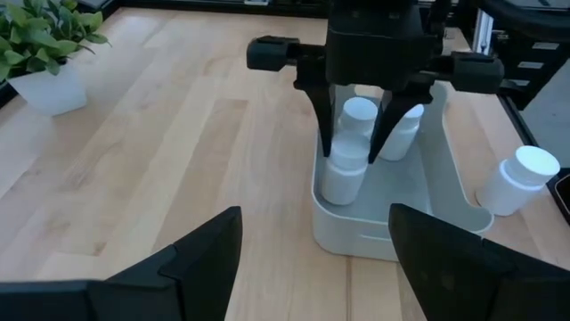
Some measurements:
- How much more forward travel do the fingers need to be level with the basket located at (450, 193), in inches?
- About 6 inches.
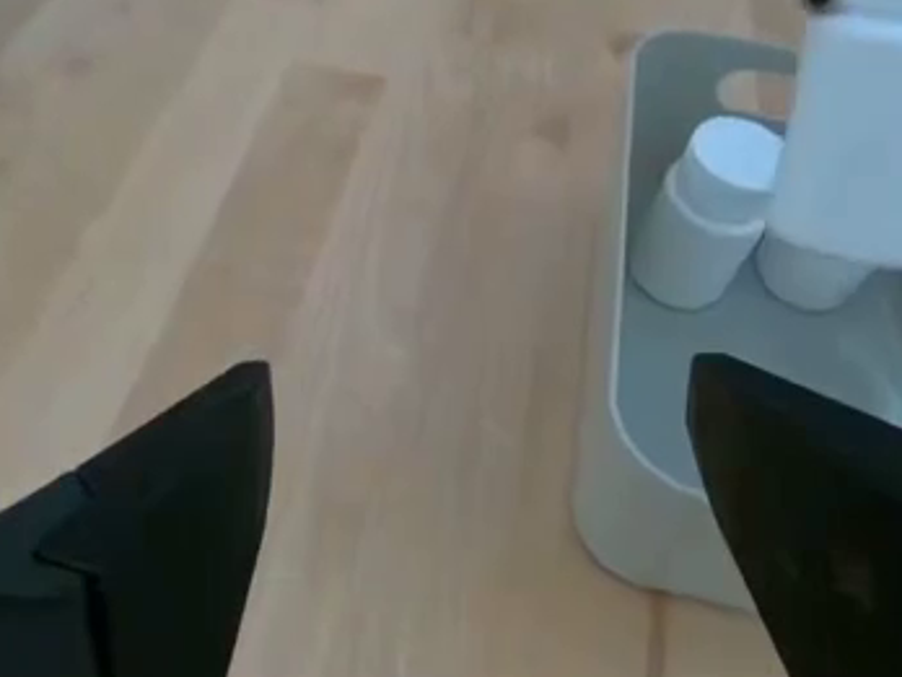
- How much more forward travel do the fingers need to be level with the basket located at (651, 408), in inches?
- About 7 inches.
